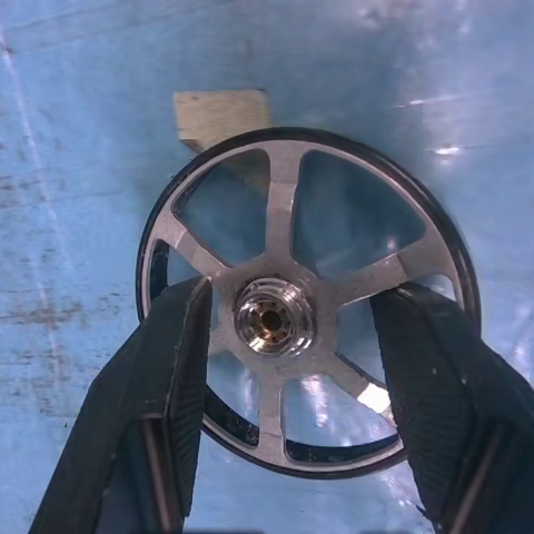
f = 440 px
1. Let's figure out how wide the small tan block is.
0.5 inches
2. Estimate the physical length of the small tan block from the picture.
1.0 inches
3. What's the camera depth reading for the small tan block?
4.4 inches
